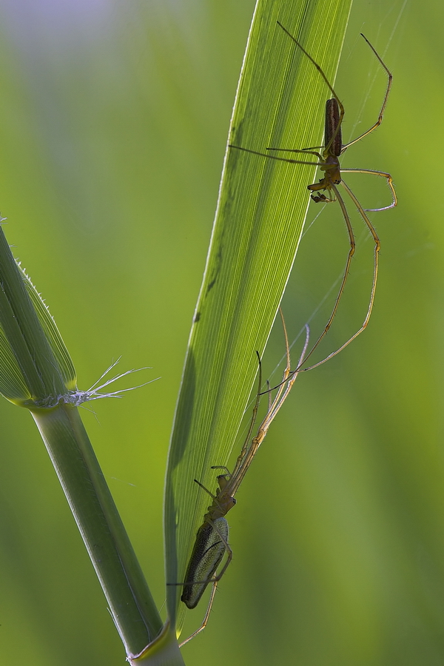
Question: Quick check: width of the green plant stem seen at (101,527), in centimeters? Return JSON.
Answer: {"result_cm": 0.4}

